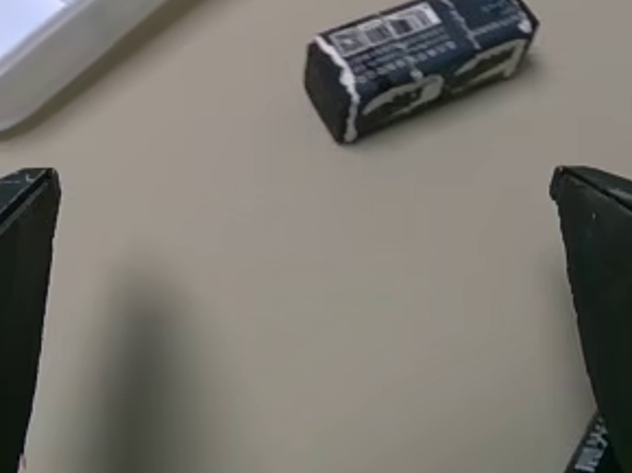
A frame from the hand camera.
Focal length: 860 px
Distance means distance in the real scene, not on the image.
The spot at (x=297, y=299) lies at a distance from the spot at (x=269, y=131) of about 3.4 cm.
Of the spot at (x=600, y=14) and the spot at (x=40, y=136), nearest the camera position is the spot at (x=40, y=136).
From the viewpoint of this photo, the spot at (x=273, y=136) is 16.1 cm away.
